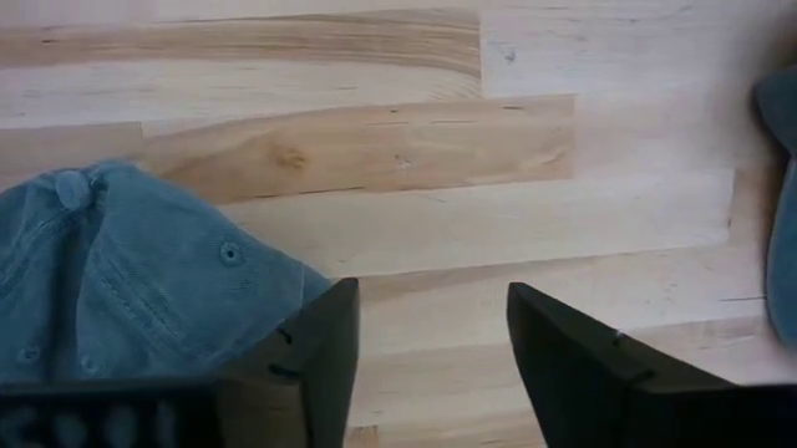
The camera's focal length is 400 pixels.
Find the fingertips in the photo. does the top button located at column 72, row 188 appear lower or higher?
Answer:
In the photo, the top button located at column 72, row 188 appears higher than the fingertips.
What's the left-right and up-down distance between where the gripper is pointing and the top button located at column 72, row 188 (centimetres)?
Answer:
15.7 cm to the left and 1.1 cm up, then it's aligned.
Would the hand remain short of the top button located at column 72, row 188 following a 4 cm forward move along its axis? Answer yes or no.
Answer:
yes
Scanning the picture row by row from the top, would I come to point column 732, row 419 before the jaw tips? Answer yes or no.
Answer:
No.
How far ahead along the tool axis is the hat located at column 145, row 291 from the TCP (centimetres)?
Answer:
6.1 cm forward.
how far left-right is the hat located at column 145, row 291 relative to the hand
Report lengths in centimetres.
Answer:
Something like 12.5 cm to the left.
